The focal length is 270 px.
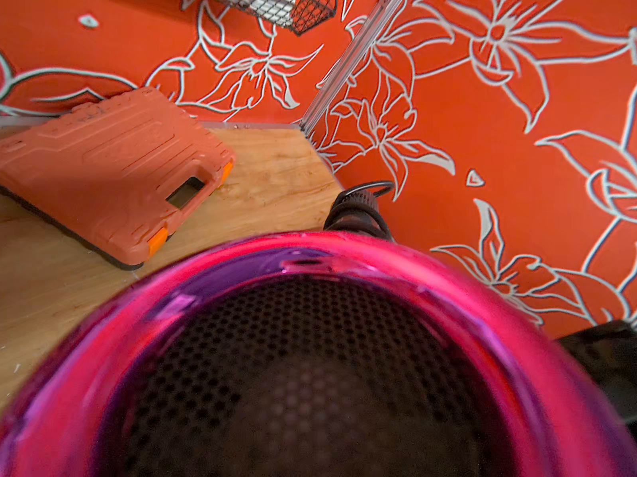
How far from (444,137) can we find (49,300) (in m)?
0.779

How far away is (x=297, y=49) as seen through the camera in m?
0.578

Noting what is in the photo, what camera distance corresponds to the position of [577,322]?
0.625 m

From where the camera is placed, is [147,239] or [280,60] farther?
[280,60]

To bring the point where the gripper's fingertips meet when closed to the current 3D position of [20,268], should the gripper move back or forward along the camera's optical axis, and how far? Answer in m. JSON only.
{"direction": "forward", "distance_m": 0.176}

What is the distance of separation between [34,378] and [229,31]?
542 mm

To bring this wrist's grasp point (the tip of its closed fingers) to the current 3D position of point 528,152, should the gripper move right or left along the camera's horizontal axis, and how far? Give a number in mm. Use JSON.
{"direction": "right", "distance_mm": 450}

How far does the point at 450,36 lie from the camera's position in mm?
611

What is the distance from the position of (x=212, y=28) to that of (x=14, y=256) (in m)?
0.404

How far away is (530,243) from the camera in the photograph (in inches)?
24.92

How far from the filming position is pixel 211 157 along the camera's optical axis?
0.447 metres

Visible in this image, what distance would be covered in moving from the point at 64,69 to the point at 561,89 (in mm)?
835

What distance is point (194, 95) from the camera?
49.5 centimetres

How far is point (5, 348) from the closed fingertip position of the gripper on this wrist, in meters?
0.329

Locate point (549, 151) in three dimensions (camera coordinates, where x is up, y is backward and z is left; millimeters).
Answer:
(169, -572, -473)

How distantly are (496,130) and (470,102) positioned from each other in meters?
0.084

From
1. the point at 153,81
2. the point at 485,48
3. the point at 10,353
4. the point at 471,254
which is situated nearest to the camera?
the point at 10,353

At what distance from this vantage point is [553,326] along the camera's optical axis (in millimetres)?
651

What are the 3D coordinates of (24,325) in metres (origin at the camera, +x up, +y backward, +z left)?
(-0.082, -0.254, 0.296)

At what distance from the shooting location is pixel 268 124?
71.5 centimetres

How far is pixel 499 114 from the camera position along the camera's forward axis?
0.601 meters

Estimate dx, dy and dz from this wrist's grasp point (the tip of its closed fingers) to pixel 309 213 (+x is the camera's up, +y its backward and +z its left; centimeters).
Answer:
(10.3, -53.1, 1.7)

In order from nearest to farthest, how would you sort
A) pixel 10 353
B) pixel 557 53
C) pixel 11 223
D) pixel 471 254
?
pixel 10 353
pixel 11 223
pixel 557 53
pixel 471 254

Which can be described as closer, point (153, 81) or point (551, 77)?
point (153, 81)

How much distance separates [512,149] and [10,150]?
83.5cm

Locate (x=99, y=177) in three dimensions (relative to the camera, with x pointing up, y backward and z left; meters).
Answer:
(0.071, -0.313, 0.271)

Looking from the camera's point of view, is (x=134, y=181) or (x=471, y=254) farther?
(x=471, y=254)
